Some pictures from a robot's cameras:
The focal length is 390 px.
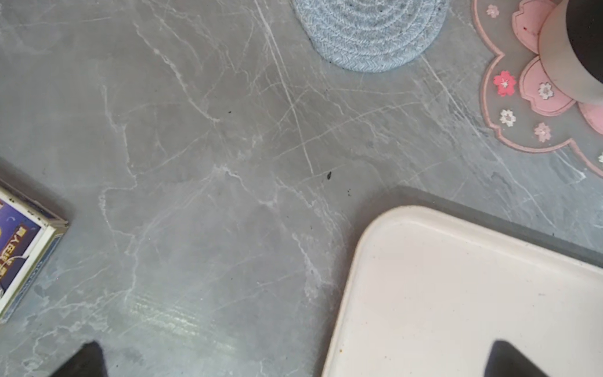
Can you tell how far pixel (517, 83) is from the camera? 10 inches
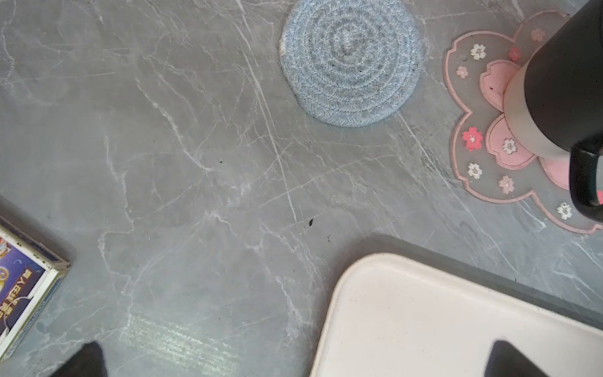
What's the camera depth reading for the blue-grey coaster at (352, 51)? 11 inches
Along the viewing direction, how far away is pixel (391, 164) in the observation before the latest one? 10 inches
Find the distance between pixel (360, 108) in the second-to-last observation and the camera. 10 inches
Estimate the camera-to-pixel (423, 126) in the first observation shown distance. 10 inches
